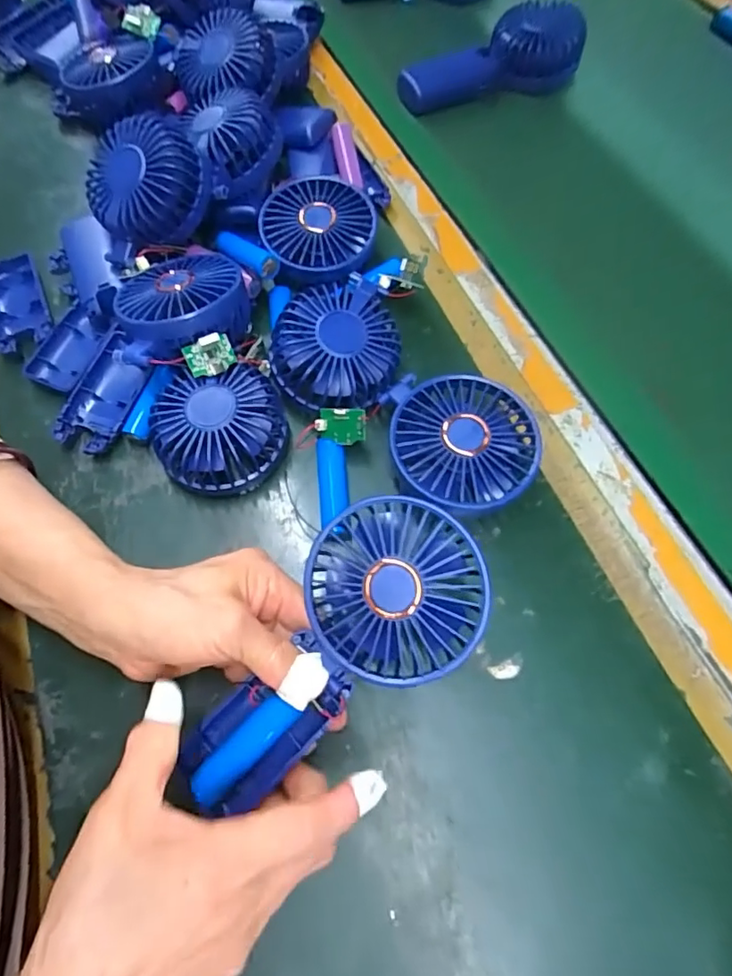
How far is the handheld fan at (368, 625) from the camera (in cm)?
27.3
